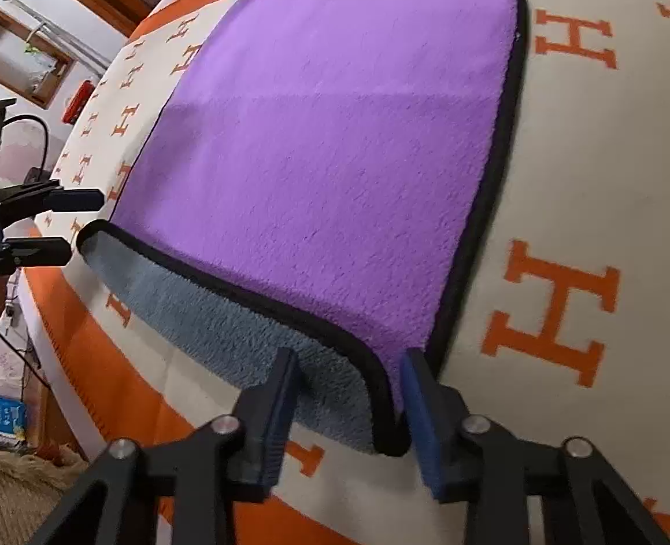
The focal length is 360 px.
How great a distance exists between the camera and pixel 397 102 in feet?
0.522

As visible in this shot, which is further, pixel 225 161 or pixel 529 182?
pixel 225 161

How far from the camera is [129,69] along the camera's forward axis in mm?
409

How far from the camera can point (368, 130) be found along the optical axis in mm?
163

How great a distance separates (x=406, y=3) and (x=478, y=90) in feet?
0.316

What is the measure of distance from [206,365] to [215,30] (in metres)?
0.319

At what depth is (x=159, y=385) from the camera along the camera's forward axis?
0.640 feet

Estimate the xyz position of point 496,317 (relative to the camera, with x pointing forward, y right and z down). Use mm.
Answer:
(121, 59, 17)

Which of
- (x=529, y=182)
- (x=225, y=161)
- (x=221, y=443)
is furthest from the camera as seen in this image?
(x=225, y=161)

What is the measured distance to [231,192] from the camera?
19.7 centimetres

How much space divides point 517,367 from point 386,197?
88 mm

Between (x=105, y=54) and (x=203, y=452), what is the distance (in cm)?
189.0

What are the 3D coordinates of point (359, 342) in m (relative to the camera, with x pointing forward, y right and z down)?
(0.126, 0.009, 0.025)

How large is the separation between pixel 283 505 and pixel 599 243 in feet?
0.578

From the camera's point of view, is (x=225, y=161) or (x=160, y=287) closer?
(x=160, y=287)

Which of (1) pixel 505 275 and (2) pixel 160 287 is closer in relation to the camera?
(1) pixel 505 275

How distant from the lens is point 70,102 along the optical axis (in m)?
1.075

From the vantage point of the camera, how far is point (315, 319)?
0.447 feet

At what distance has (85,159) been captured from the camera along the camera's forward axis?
0.380 metres

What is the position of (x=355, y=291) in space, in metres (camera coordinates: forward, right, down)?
(0.145, 0.008, 0.008)

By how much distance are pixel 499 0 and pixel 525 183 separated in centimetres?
12.3

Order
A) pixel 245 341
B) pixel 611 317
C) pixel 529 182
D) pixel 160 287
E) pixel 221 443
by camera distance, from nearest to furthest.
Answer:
pixel 221 443, pixel 611 317, pixel 529 182, pixel 245 341, pixel 160 287

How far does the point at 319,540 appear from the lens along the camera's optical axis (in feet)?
0.416
